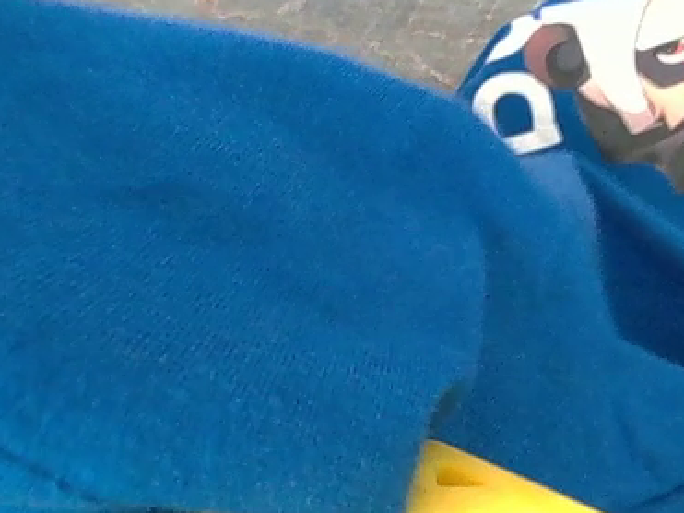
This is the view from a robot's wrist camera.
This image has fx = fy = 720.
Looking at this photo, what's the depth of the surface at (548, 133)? 234 mm
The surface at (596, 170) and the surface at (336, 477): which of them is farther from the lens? the surface at (596, 170)
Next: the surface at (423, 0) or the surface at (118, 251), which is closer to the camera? the surface at (118, 251)
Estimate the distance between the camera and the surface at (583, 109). 229 mm
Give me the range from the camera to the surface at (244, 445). 66 mm
